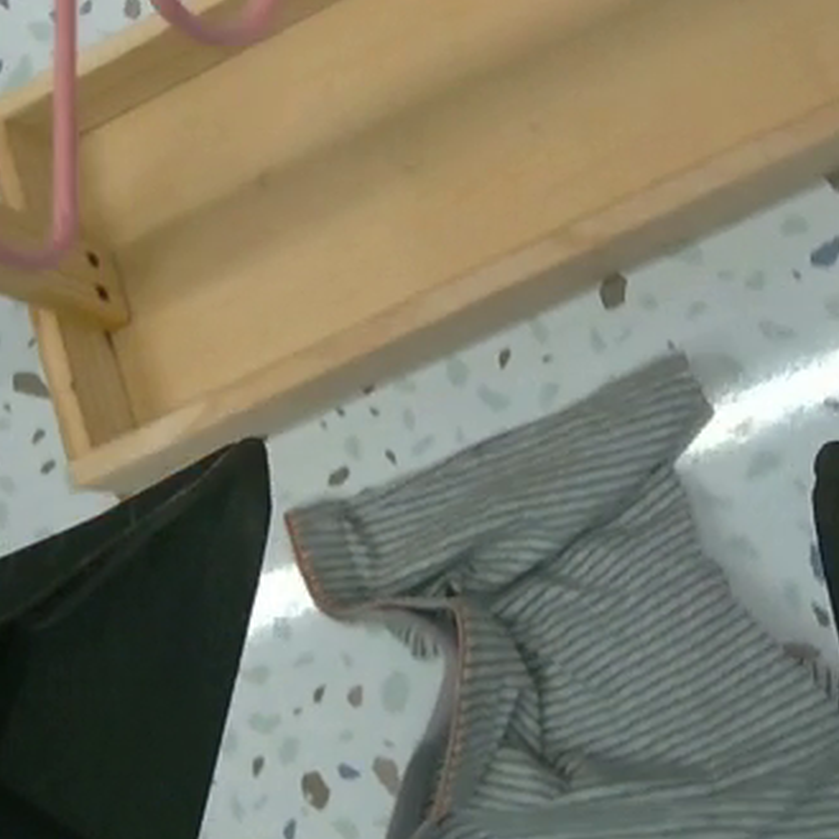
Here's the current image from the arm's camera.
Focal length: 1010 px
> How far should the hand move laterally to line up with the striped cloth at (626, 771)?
3.8 cm to the right
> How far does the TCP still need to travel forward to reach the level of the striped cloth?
around 6.7 cm
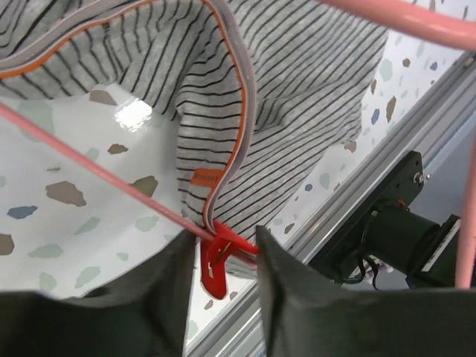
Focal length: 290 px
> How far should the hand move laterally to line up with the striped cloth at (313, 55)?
5.5 cm to the right
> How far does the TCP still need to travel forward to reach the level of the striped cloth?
around 10.5 cm
